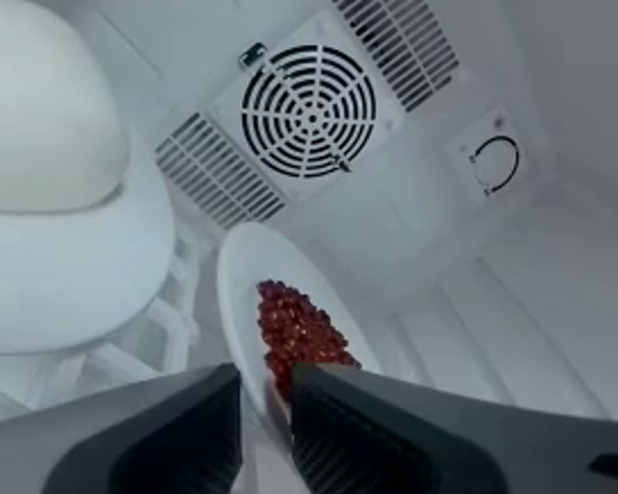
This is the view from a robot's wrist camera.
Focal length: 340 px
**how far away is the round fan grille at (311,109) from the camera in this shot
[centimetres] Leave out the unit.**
18.0

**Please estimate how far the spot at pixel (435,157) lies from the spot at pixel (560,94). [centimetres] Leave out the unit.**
9.0

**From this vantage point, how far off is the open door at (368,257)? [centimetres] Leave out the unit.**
Not in view.

